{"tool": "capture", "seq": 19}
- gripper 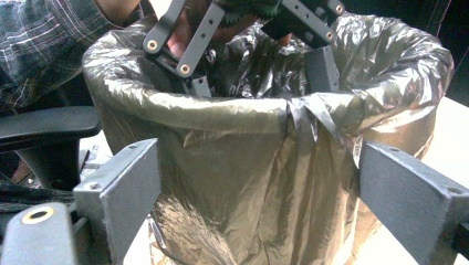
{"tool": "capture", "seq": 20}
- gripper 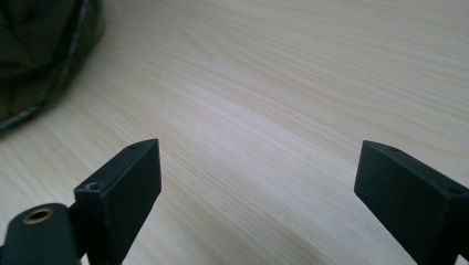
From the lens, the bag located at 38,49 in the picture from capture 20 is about 7 inches away.
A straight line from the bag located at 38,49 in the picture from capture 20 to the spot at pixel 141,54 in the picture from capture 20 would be 3 inches long.
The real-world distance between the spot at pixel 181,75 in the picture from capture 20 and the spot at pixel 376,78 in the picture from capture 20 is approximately 6 inches.
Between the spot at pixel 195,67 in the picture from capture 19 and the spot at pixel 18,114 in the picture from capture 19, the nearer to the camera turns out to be the spot at pixel 195,67 in the picture from capture 19.
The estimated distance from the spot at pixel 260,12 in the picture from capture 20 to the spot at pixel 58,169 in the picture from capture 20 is 9 inches.
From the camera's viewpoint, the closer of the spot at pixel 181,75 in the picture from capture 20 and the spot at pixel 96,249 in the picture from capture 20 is the spot at pixel 96,249 in the picture from capture 20.
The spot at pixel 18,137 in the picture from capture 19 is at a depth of 15 inches.
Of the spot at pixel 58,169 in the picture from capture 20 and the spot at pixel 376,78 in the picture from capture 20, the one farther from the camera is the spot at pixel 376,78 in the picture from capture 20.
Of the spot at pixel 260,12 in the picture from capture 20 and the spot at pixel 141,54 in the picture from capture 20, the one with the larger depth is the spot at pixel 260,12 in the picture from capture 20.
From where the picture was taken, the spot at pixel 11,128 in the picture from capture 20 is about 7 inches away.
